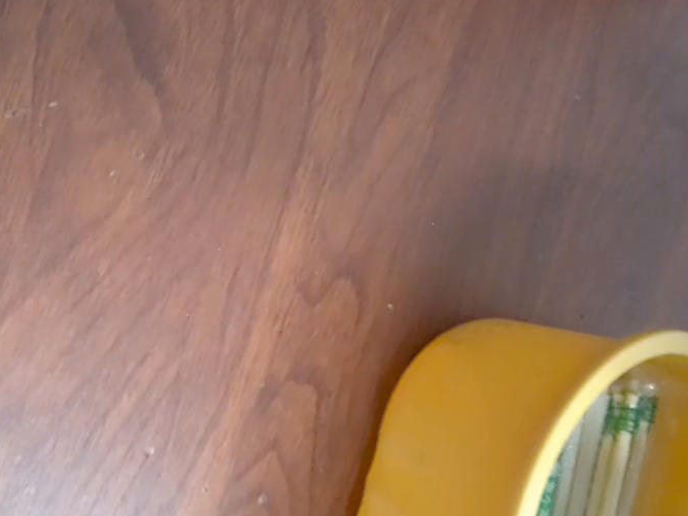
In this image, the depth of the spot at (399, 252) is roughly 9 inches.
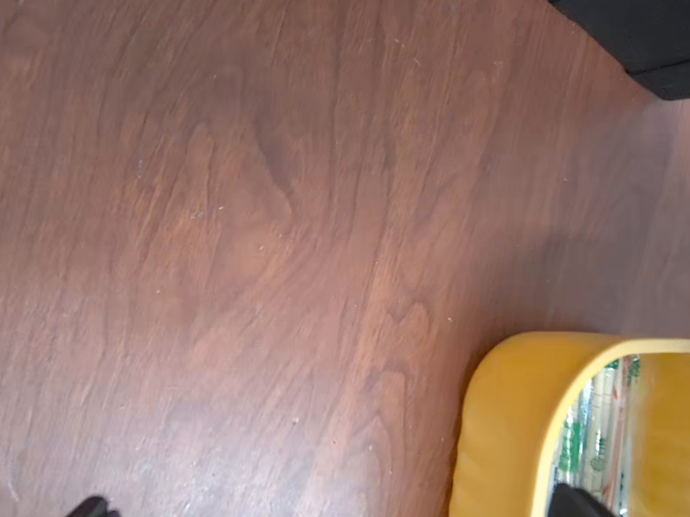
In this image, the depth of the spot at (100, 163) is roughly 6 inches.
